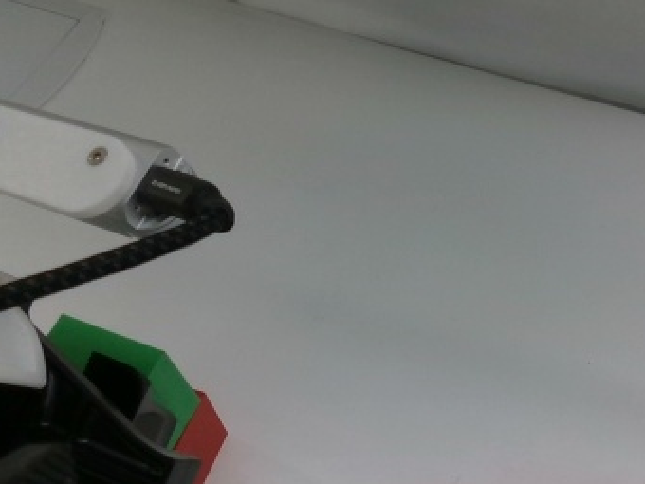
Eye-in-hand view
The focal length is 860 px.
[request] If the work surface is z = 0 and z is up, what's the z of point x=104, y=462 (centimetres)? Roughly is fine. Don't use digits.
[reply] sixteen centimetres
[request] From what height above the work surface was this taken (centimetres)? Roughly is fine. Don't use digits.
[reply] forty-one centimetres
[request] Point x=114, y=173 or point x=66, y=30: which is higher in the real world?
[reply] point x=114, y=173
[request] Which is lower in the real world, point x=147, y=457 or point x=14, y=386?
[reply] point x=147, y=457
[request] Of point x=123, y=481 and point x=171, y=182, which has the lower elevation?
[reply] point x=123, y=481
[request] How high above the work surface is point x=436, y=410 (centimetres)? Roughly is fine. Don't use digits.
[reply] zero centimetres
